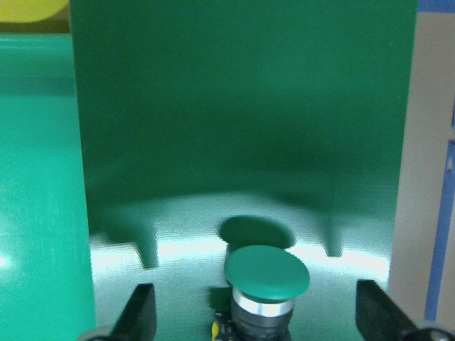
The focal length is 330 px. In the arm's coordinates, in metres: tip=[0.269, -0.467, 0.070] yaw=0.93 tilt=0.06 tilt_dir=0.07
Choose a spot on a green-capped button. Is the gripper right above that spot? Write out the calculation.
Green-capped button: pixel (266, 273)
Going straight down, the gripper lands at: (253, 289)
Gap right in the image ≈ 0.004 m
Gap up in the image ≈ 0.014 m
Image right, in the arm's axes = (cos(yaw), sin(yaw)) = (cos(0.93), sin(0.93)) = (0.598, 0.802)
Image up, in the arm's axes = (-sin(yaw), cos(yaw)) = (-0.802, 0.598)
Move = gap right · image right + gap up · image up = 0.004 · (0.598, 0.802) + 0.014 · (-0.802, 0.598) = (-0.009, 0.012) m
New position = tip + move = (0.269, -0.467) + (-0.009, 0.012) = (0.260, -0.455) m
Distance to move = √((-0.009)² + 0.012²) = 0.015 m
Lined up (within 0.02 m)? 0.015 < 0.02, so yes
